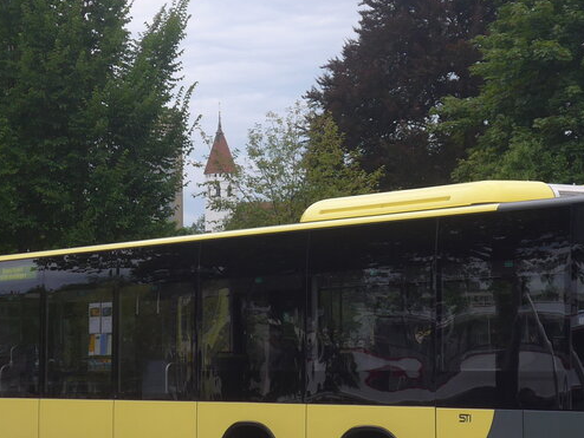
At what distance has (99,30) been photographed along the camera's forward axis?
39433mm

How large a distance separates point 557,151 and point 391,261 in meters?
28.6

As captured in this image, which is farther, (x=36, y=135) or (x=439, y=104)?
(x=439, y=104)

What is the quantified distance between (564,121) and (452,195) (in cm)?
2875

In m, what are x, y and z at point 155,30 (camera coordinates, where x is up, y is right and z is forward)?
(4.82, -3.47, 40.13)

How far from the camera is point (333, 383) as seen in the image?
13.8 m

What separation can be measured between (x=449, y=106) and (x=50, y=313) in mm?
29522

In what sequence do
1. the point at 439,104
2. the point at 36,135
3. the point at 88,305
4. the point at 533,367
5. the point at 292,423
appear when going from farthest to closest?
the point at 439,104 → the point at 36,135 → the point at 88,305 → the point at 292,423 → the point at 533,367

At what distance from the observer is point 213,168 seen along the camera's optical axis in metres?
66.1

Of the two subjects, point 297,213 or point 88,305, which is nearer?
point 88,305

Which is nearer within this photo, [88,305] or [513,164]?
[88,305]

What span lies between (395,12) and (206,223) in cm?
1390

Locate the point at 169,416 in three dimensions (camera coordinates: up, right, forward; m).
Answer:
(-1.97, -1.22, 15.74)

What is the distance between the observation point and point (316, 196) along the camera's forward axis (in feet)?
171

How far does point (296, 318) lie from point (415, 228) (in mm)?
1758

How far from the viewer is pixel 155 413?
52.4 ft

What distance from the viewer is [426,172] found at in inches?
2040

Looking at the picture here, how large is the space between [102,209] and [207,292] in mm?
23410

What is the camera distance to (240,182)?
5581cm

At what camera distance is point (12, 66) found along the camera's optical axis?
38285 mm

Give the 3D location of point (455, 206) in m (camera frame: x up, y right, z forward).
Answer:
(0.11, 1.37, 13.04)

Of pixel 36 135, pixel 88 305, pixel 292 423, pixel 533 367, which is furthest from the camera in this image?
pixel 36 135

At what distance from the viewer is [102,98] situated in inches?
1497
